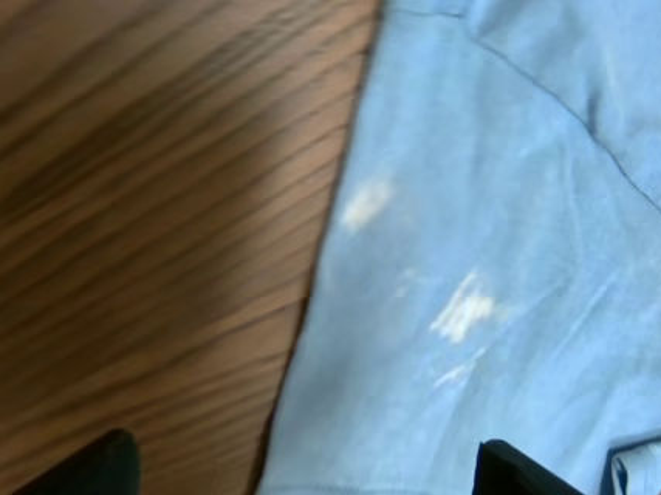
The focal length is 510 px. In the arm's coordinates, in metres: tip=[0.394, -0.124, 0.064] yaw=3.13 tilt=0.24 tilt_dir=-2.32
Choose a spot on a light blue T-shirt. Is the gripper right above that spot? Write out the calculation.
Light blue T-shirt: pixel (559, 303)
Where the gripper would land: (273, 322)
Gap right in the image ≈ 0.103 m
Gap up in the image ≈ 0.002 m
Image right, in the arm's axes = (cos(yaw), sin(yaw)) = (cos(3.13), sin(3.13)) = (-1.000, 0.012)
Image up, in the arm's axes = (-sin(yaw), cos(yaw)) = (-0.012, -1.000)
Move = gap right × image right + gap up × image up = 0.103 × (-1.000, 0.012) + 0.002 × (-0.012, -1.000) = (-0.103, -0.001) m
Goal = tip + move = (0.394, -0.124) + (-0.103, -0.001) = (0.291, -0.125) m
Distance to move = √((-0.103)² + (-0.001)²) = 0.103 m
Lined up (within 0.02 m)? 0.103 ≥ 0.02, so no
